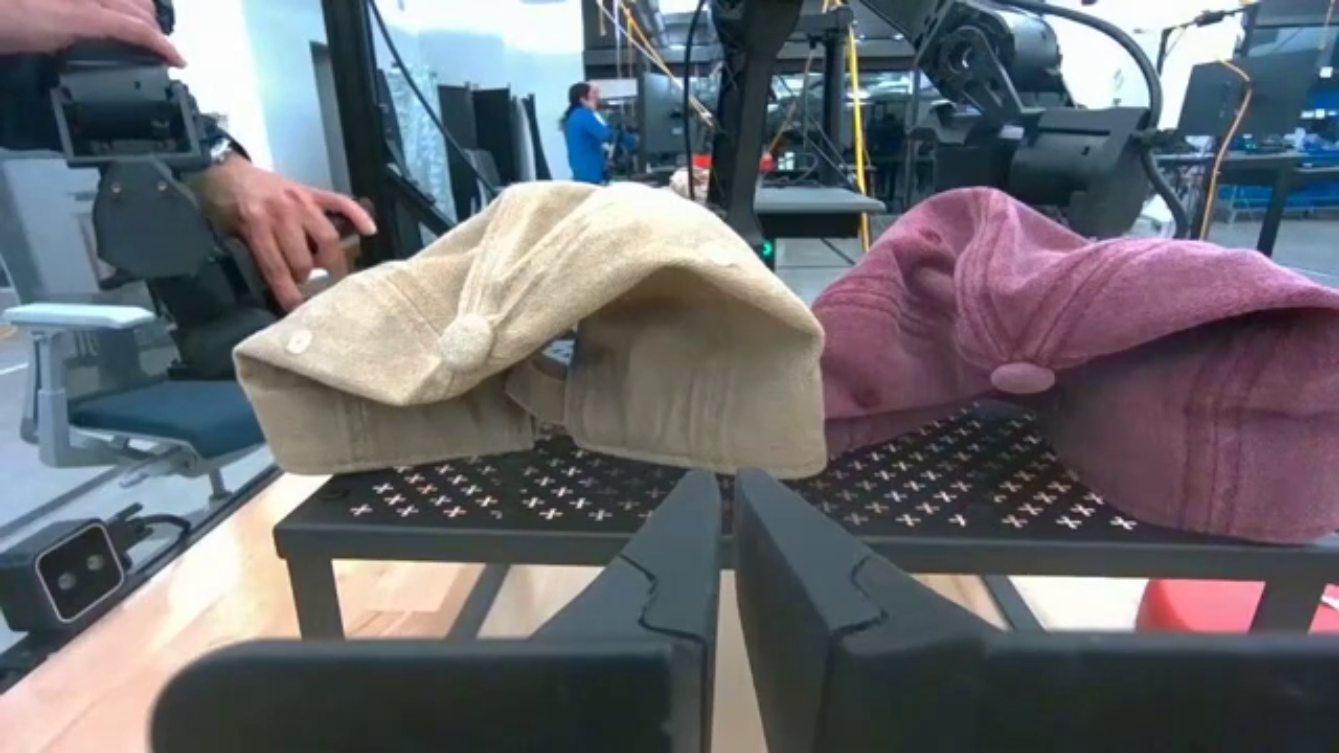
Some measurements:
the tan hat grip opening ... 98 millimeters
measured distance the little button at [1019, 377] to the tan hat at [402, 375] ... 189 millimeters
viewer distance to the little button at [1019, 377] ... 201 millimeters
